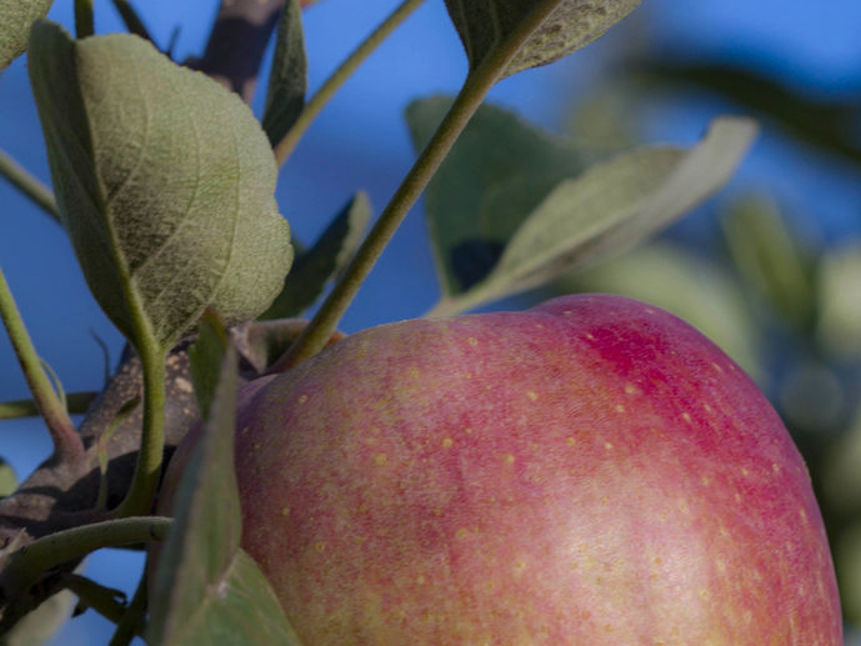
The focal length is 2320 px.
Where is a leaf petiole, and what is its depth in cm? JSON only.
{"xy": [391, 218], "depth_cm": 25.7}
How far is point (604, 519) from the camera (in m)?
0.26
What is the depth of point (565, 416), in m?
0.26
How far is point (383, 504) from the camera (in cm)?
25.3
